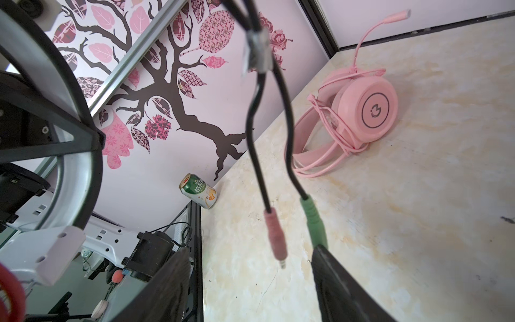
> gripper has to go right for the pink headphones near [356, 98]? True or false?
true
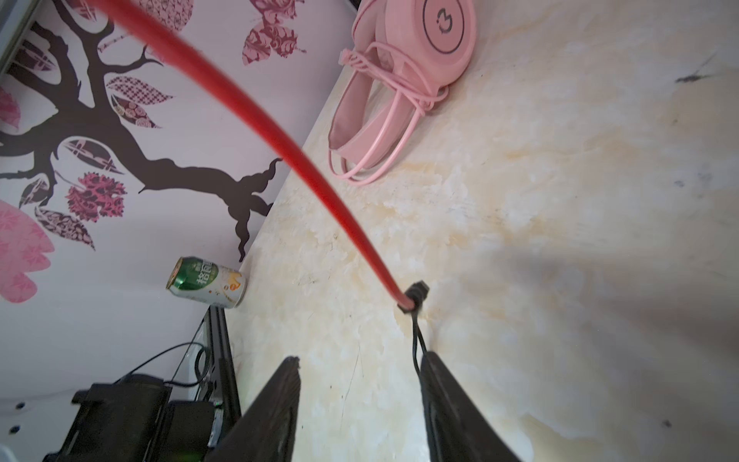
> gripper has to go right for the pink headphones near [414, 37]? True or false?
true
